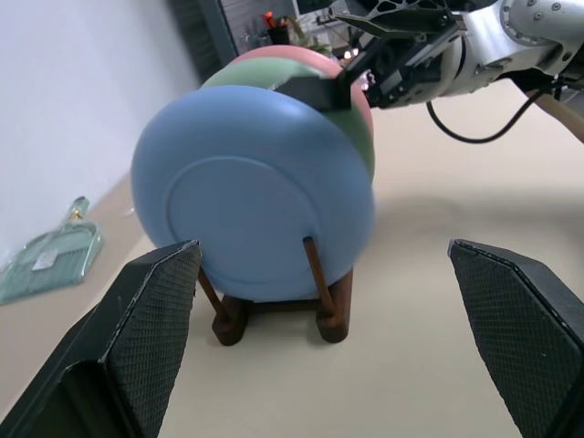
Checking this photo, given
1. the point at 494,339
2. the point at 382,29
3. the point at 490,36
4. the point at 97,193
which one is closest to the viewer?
the point at 494,339

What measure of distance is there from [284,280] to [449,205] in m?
0.219

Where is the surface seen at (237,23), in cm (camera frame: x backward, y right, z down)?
(-100.8, -15.1, -56.1)

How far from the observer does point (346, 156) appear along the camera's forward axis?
217 mm

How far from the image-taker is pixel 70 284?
46.2cm

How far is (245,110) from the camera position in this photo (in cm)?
20.3

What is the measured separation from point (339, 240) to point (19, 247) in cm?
54.0

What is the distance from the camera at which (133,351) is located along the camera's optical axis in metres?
0.063

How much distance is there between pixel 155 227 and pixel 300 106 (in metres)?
0.135

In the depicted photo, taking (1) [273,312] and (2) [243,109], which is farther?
(1) [273,312]

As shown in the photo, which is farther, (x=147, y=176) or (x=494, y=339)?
(x=147, y=176)

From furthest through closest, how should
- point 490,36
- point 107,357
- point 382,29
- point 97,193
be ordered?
1. point 97,193
2. point 490,36
3. point 382,29
4. point 107,357

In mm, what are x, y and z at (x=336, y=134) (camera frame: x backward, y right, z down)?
(-214, 27, -52)

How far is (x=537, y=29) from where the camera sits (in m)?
0.260

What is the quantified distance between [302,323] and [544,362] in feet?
0.818

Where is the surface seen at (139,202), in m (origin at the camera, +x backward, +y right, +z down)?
(-0.251, -0.106, -0.013)

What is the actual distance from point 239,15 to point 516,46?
93.8cm

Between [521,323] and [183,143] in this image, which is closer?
[521,323]

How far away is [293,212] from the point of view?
0.746 feet

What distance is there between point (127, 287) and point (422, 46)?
8.47 inches

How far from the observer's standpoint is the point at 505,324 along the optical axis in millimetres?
75

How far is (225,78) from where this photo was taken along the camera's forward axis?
276mm

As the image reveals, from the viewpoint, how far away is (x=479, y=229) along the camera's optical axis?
34.1cm
